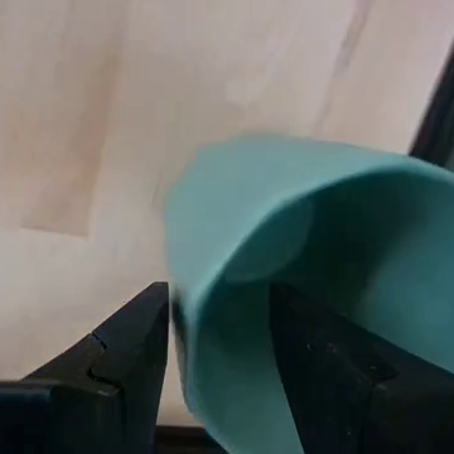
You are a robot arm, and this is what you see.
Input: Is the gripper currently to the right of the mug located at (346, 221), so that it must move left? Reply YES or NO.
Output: NO
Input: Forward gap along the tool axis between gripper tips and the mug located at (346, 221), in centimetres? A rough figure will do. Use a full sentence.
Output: The along-axis distance from the fingertips to the mug located at (346, 221) works out to 4 centimetres.
